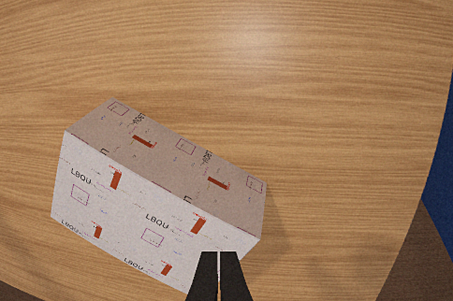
the spot at (238, 110) L-R distance from jaws: 1.4 cm right.
Image vertical correction to aim the jaws at the spot at (238, 110): Up.
the box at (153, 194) lateral side relative to the gripper: Left.
tool tip to the box along axis: 8.7 cm.
the spot at (238, 110) camera range: 22.1 cm.
the spot at (325, 165) depth along approach from the fingertips: 13.1 cm.
